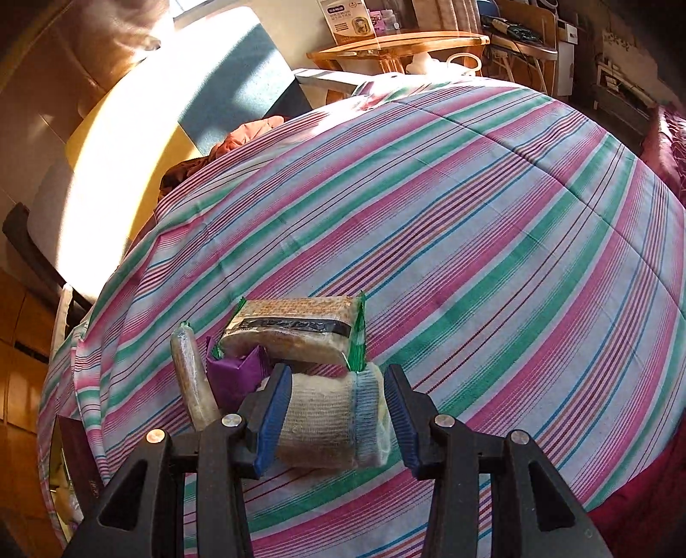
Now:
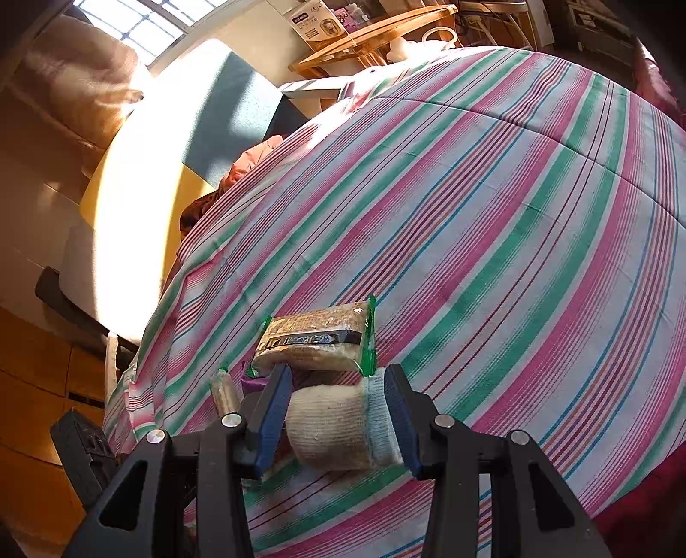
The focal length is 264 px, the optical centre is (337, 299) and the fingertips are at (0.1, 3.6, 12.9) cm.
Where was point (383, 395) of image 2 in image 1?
[373, 392]
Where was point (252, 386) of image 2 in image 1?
[220, 367]
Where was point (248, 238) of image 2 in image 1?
[233, 207]
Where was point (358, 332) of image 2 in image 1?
[347, 325]
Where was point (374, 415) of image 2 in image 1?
[362, 412]
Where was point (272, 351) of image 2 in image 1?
[246, 331]
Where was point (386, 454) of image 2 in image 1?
[370, 454]
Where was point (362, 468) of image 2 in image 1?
[339, 467]
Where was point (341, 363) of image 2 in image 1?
[327, 353]
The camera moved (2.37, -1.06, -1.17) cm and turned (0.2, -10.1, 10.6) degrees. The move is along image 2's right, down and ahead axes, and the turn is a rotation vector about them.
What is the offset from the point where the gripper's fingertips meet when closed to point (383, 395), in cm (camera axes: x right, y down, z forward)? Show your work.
Same point in image 1: (373, 392)
Lens distortion: small
Without the rotation = (373, 392) rotated by (-0.2, 10.1, -10.6) degrees = (440, 384)
Parallax in x = 440 - 383 = 57 px
Pixels from centre = 440 - 337 = 103 px
Depth = (focal length × move right - pixels from centre × move ahead) / parallax = (264 × 2.37 - 103 × (-1.17)) / 57 = (625.68 - (-120.51)) / 57 = 746.19 / 57 = 13.1 cm
Right of the camera ≈ 2.4 cm
Down from the camera ≈ 5.0 cm
Offset = (right, down, depth) - fingertips = (2.4, 5.0, 13.1) - (0.1, 3.6, 12.9) = (2.3, 1.4, 0.2) cm
Between the fingers? maybe
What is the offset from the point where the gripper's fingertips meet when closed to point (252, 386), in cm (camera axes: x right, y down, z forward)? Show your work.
Same point in image 1: (220, 367)
Lens distortion: small
Without the rotation = (220, 367) rotated by (-0.2, 10.1, -10.6) degrees = (285, 379)
Parallax in x = 285 - 252 = 33 px
Pixels from centre = 285 - 337 = -52 px
Depth = (focal length × move right - pixels from centre × move ahead) / parallax = (264 × 2.37 - (-52) × (-1.17)) / 33 = (625.68 - 60.84) / 33 = 564.84 / 33 = 17.1 cm
Right of the camera ≈ -5.9 cm
Down from the camera ≈ 6.0 cm
Offset = (right, down, depth) - fingertips = (-5.9, 6.0, 17.1) - (0.1, 3.6, 12.9) = (-6.0, 2.4, 4.2) cm
Between the fingers? no
